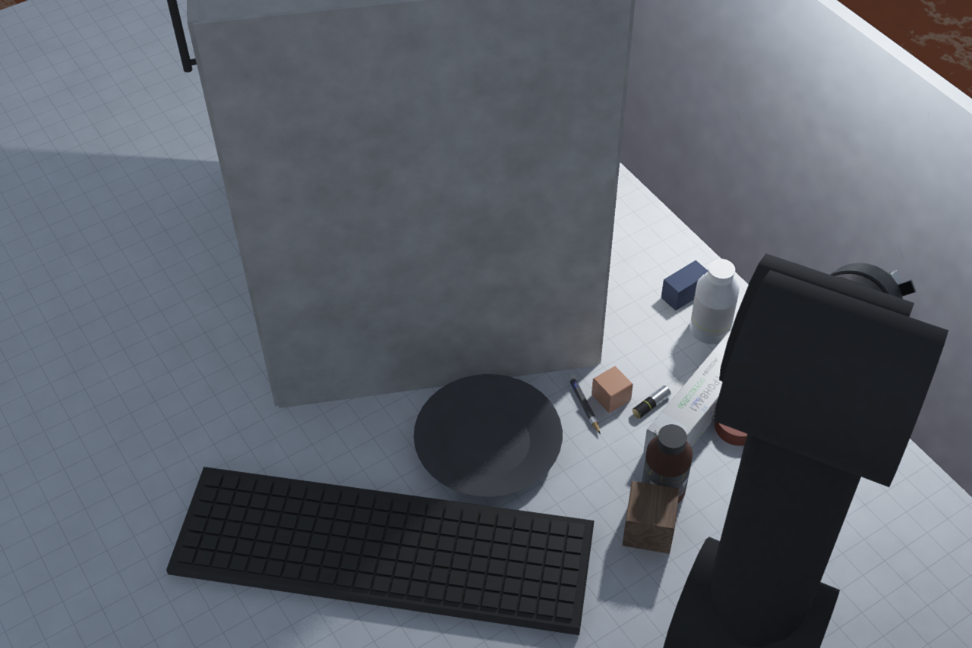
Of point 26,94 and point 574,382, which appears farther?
point 26,94

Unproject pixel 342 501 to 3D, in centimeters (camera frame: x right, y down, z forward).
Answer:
(-15.5, 19.1, 139.8)

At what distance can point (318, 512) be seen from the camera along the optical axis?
1.393 m

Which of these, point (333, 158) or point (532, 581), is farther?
point (532, 581)

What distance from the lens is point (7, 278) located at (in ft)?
5.357

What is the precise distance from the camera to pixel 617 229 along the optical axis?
167.6 cm

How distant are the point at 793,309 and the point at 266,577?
0.726 m

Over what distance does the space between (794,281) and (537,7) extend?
0.405 metres

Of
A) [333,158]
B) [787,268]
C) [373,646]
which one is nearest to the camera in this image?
[787,268]

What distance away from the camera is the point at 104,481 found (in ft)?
4.716

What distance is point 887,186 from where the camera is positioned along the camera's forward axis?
1727 mm

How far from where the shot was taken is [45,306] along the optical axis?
5.254 ft

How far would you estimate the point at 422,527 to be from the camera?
1.379 metres

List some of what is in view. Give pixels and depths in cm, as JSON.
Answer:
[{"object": "cube", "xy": [651, 517], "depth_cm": 134.2}, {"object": "keyboard", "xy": [386, 549], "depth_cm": 135.9}]

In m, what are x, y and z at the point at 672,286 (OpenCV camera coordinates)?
(0.225, -0.045, 1.567)

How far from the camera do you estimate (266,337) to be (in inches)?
55.12

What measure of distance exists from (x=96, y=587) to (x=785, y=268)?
79.6 cm

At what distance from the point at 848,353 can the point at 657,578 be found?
1.997ft
